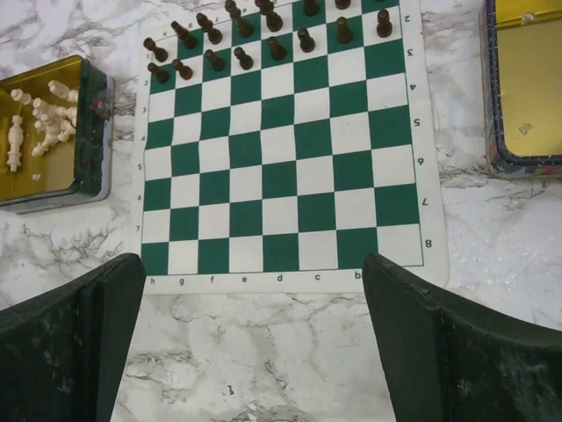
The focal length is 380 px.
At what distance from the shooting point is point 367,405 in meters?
0.327

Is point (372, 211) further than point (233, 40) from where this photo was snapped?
No

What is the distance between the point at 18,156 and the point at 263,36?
14.69 inches

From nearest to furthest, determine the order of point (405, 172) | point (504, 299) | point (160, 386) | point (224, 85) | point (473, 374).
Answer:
point (473, 374) → point (504, 299) → point (405, 172) → point (160, 386) → point (224, 85)

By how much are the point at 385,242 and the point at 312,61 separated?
0.662 ft

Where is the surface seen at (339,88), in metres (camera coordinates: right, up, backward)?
(0.058, 0.123, -0.387)

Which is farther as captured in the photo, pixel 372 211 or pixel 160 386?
pixel 160 386

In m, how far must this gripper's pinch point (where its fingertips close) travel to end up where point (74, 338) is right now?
0.069

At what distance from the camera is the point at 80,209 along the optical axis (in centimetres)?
46.9

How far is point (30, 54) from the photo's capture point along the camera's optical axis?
55.9 cm

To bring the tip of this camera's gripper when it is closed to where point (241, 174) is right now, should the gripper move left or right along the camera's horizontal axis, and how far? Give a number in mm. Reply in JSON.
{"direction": "left", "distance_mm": 30}

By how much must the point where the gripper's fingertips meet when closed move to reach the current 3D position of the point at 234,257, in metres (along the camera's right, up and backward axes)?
(-0.036, -0.027, -0.241)

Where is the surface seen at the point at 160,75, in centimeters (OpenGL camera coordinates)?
(-14.6, 16.3, -45.3)

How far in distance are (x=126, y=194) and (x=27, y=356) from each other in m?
0.401

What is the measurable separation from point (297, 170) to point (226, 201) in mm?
83

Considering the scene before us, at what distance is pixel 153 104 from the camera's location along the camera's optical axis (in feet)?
1.511

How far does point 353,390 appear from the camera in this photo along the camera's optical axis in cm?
33.3

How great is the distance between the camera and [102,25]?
0.519 metres

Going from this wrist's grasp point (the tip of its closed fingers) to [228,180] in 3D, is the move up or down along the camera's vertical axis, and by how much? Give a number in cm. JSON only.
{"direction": "up", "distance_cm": 5.2}

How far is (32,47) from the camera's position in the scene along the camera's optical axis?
0.560m

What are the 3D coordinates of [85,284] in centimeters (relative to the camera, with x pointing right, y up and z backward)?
(-5.6, -2.1, -10.5)

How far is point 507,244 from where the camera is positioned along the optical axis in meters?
0.317

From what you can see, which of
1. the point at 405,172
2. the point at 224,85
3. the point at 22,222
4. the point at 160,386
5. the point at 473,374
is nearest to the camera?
the point at 473,374

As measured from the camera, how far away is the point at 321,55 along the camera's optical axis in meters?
0.400

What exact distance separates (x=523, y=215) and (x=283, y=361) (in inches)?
9.55

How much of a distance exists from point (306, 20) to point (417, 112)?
0.530 feet

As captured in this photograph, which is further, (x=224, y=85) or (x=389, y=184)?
(x=224, y=85)
